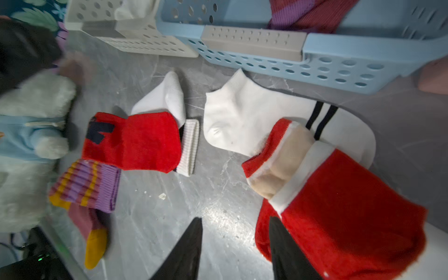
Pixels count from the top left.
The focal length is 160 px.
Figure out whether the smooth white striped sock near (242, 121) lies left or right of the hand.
Right
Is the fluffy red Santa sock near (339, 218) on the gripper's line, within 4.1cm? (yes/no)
No
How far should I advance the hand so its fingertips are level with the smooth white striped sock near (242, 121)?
Approx. 116mm
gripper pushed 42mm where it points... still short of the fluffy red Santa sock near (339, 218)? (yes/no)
No
